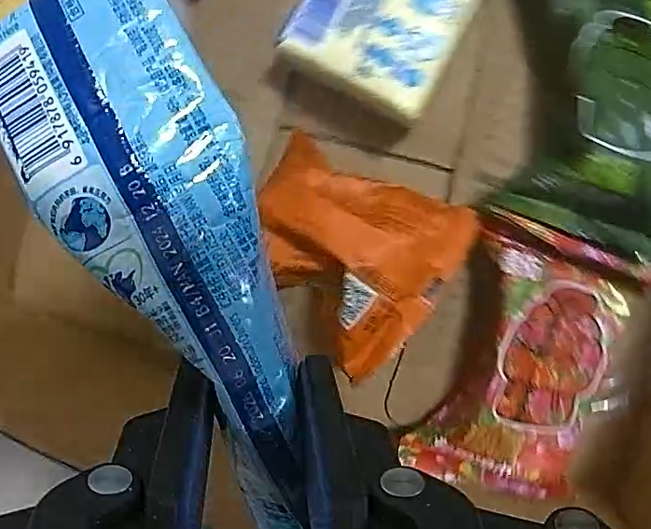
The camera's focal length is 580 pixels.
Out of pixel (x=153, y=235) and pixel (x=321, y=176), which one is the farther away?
pixel (x=321, y=176)

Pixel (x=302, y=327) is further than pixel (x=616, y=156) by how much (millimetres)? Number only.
63

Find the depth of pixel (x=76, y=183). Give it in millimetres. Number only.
76

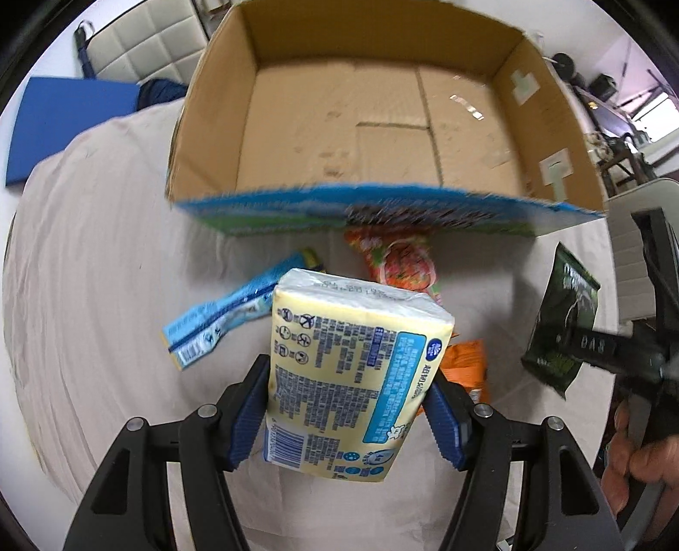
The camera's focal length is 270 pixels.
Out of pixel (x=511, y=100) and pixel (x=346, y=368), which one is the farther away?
pixel (x=511, y=100)

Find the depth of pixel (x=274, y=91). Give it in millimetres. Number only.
246

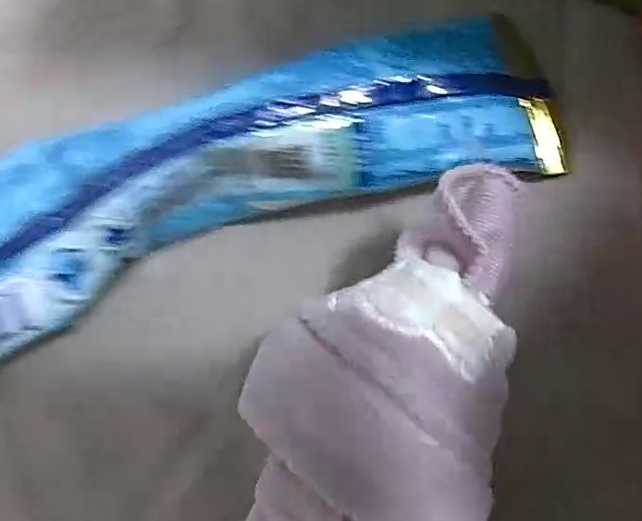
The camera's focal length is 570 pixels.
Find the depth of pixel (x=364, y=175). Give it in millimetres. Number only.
117

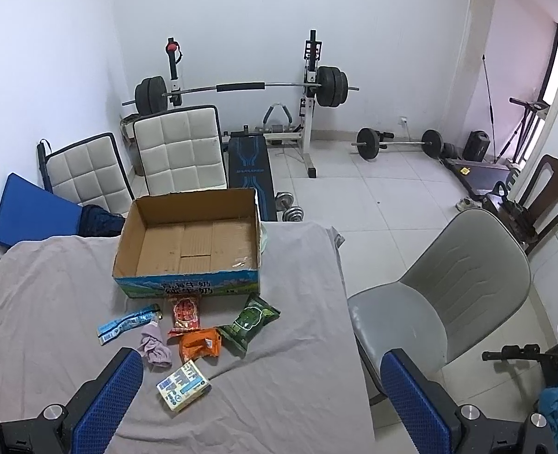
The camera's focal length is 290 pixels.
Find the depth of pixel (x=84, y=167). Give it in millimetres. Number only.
1092

